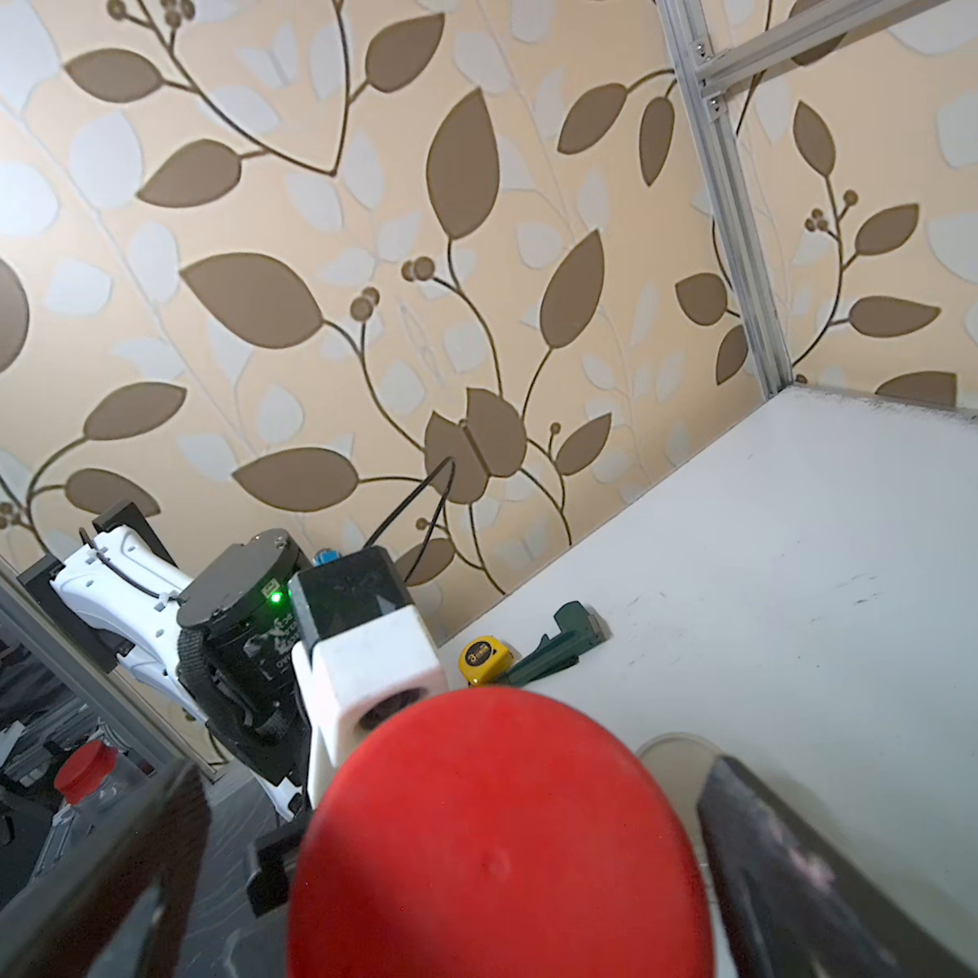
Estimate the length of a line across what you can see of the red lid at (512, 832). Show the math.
Real size: about 6.0 cm
Edges: (306, 832), (685, 832)
Size in pixels = 685 - 306 = 379 px
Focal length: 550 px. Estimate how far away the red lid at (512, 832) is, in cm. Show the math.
Distance from the camera = focal length * real size / size in pixels = 550 * 6.0 / 379 = 8.7 cm
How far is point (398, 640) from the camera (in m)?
0.162
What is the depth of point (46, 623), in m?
0.658
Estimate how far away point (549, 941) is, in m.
0.077
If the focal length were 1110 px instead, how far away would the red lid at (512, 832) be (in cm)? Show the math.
Distance from the camera = focal length * real size / size in pixels = 1110 * 6.0 / 379 = 17.6 cm
